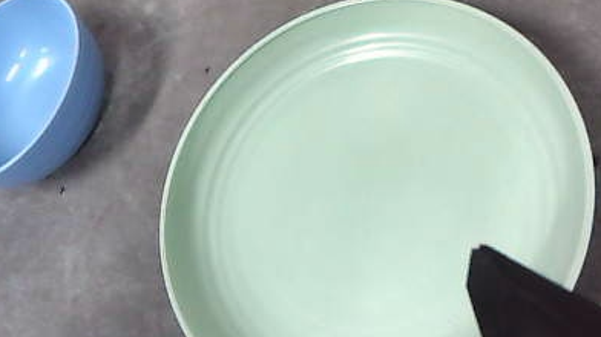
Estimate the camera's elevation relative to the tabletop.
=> 30.2 centimetres
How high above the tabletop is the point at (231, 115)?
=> 1.9 centimetres
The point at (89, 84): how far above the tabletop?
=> 3.7 centimetres
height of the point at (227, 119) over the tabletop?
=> 2.0 centimetres
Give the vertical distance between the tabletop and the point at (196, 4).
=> 0.0 centimetres
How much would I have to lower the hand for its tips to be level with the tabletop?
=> 19.7 centimetres
